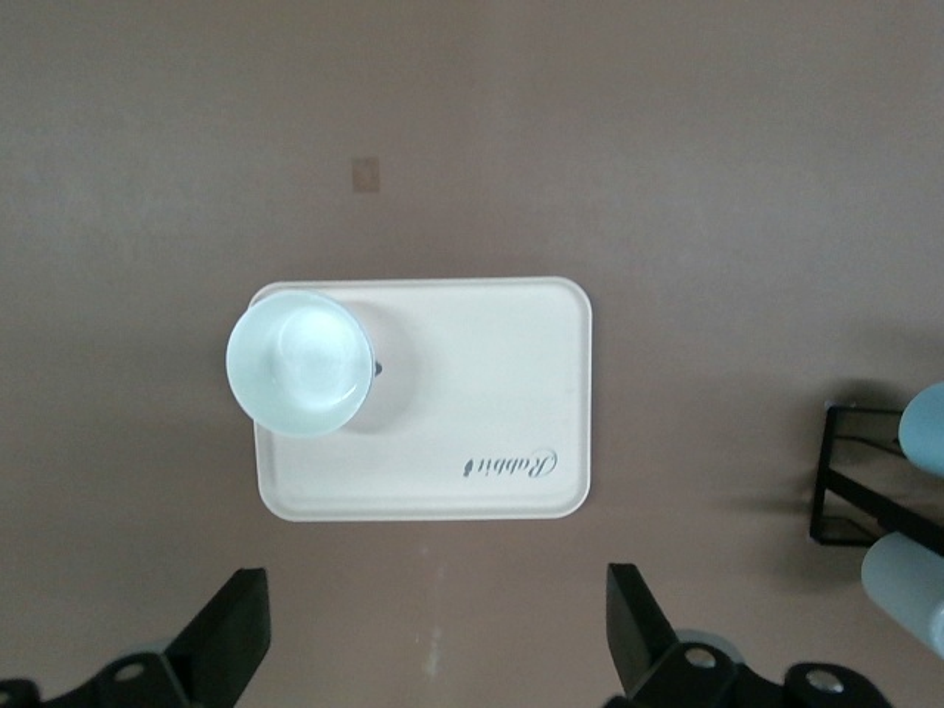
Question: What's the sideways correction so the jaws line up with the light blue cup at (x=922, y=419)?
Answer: Around 33.7 cm right.

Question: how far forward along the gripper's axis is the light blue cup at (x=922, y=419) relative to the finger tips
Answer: Close to 25.2 cm.

